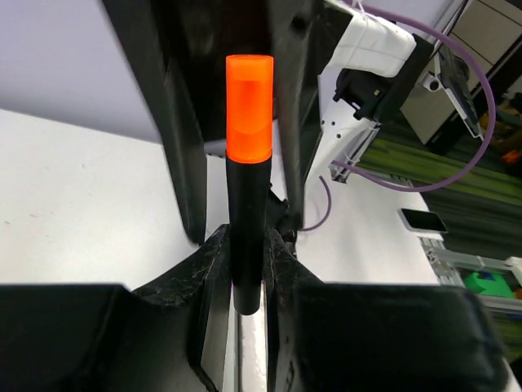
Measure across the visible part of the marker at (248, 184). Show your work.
Actual size ≈ 1.5 cm
Edges: (227, 184), (269, 184)
Size in the image = 269 − 227 = 42 px
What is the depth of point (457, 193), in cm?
287.3
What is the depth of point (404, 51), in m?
0.39
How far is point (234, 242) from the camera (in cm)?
13.2
